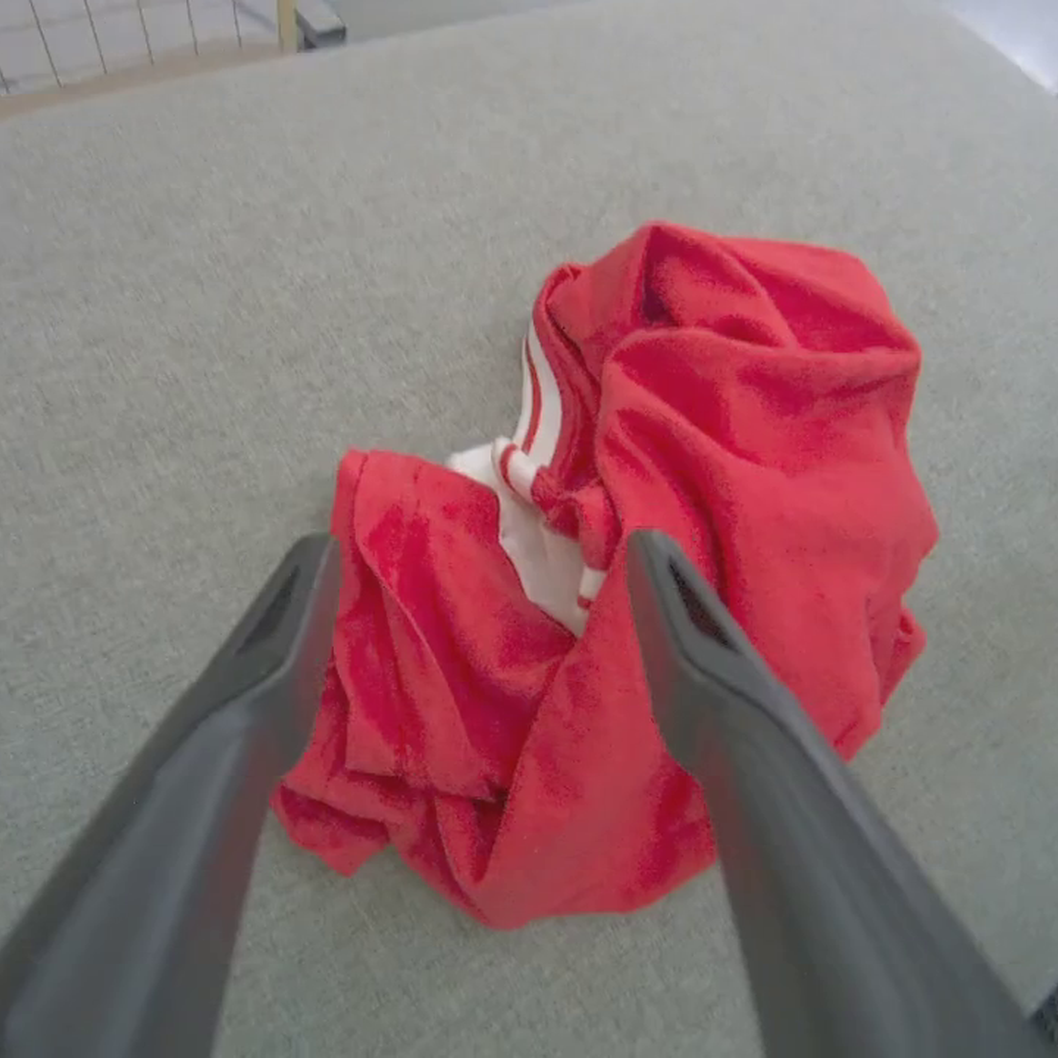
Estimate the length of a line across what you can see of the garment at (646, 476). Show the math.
True span ≈ 19.2 cm
Endpoints: (559, 915), (696, 229)
Apparent span = √((696 − 559)² + (915 − 229)²) = 700 px
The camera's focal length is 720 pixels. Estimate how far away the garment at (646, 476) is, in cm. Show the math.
Depth = focal length × true span ÷ apparent span = 720 × 19.2 ÷ 700 = 19.7 cm
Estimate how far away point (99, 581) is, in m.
0.203
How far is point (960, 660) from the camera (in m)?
0.248
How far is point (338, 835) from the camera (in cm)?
17.8
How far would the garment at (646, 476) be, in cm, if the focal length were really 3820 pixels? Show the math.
Depth = focal length × true span ÷ apparent span = 3820 × 19.2 ÷ 700 = 104.8 cm
